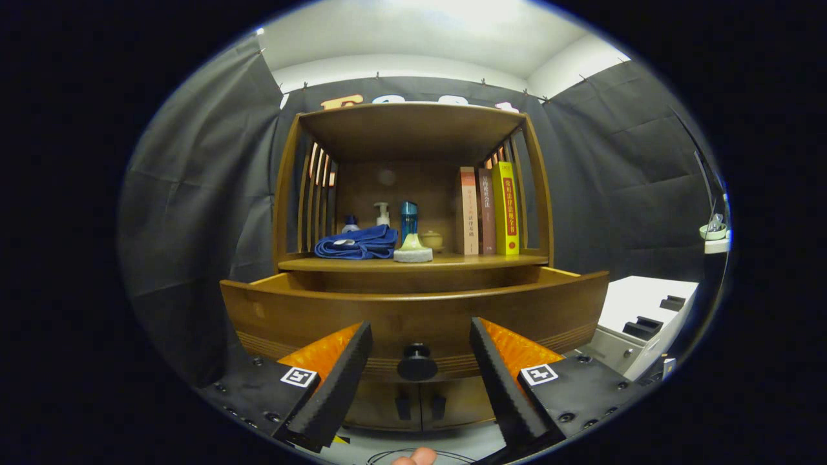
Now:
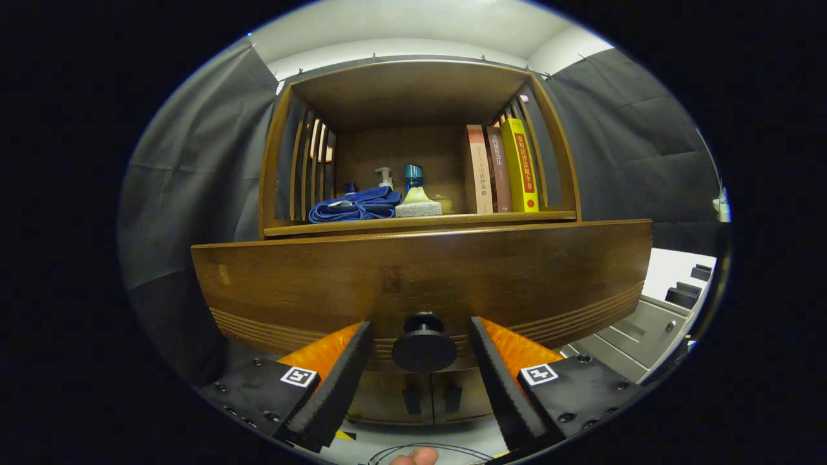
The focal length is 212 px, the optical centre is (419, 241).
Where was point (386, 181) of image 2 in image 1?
[384, 216]
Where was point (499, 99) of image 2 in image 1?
[492, 139]
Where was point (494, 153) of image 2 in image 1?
[483, 195]
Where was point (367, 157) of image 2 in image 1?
[366, 189]
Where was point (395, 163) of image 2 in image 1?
[392, 196]
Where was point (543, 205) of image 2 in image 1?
[522, 247]
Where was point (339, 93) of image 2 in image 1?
[344, 129]
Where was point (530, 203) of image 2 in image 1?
[511, 245]
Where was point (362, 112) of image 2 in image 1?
[364, 146]
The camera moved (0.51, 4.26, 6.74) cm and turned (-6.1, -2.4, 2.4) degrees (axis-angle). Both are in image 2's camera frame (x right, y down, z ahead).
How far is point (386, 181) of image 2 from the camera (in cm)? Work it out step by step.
Match in image 1: (384, 216)
Lens distortion: too large to triangulate
Depth by eye ≈ 65.7 cm
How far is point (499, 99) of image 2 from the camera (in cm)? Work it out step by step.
Match in image 1: (492, 139)
Lens distortion: too large to triangulate
Depth by eye ≈ 46.0 cm
